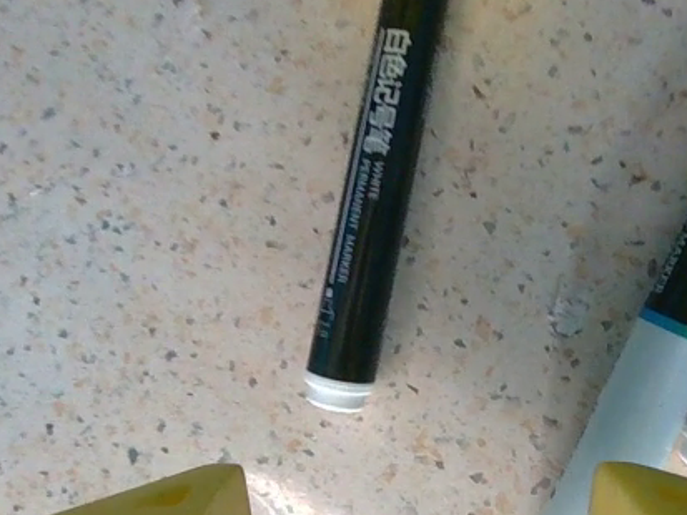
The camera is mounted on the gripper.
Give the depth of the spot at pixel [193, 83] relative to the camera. 17.2 centimetres
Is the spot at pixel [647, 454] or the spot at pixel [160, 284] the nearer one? The spot at pixel [647, 454]
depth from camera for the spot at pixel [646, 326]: 11.9 centimetres
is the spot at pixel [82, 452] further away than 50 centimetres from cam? No
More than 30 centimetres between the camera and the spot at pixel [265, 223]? No
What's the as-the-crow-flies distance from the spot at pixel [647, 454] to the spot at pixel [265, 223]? 10.0 centimetres
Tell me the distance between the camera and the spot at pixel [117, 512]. 7.7 centimetres
